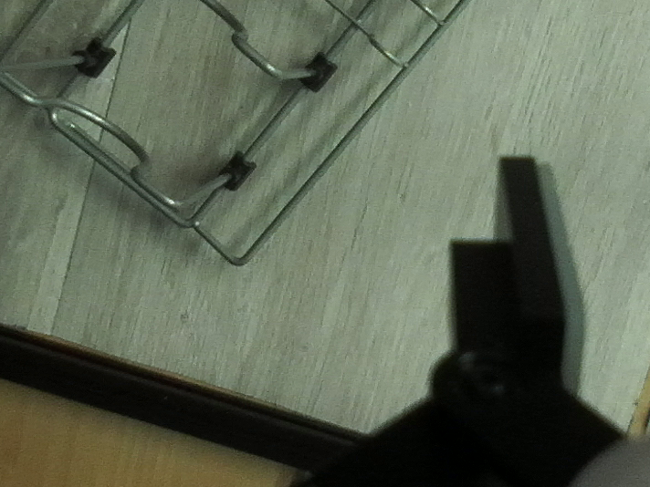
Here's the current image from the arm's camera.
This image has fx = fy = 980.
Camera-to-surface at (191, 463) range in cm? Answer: 54.8 cm
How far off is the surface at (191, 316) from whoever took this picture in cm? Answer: 53.3 cm
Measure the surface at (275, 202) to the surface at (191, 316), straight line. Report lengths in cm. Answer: 7.7 cm
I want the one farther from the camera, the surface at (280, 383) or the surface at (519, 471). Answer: the surface at (280, 383)
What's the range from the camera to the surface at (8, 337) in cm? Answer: 54.3 cm
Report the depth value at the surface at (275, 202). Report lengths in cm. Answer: 51.5 cm
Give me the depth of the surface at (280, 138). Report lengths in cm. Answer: 50.8 cm
